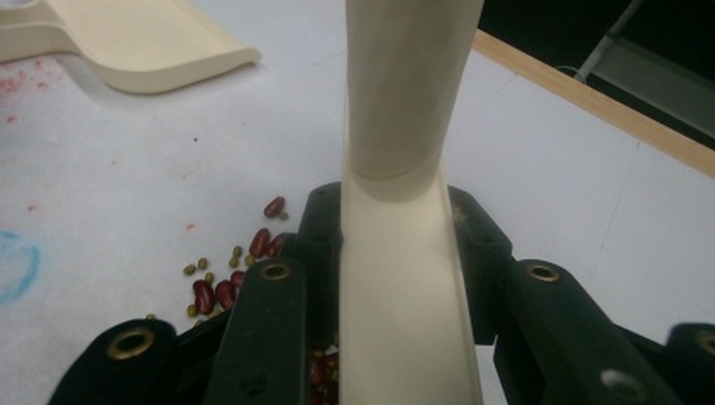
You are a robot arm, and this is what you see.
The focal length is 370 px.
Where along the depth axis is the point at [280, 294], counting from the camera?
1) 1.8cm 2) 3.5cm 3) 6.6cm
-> 3) 6.6cm
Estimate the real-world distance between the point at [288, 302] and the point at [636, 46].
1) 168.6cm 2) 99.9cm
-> 1) 168.6cm
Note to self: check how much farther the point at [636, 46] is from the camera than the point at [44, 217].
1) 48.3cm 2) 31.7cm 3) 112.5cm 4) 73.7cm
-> 3) 112.5cm
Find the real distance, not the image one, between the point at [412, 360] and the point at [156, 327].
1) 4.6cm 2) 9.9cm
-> 1) 4.6cm
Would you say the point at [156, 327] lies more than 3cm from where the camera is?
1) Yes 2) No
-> 1) Yes
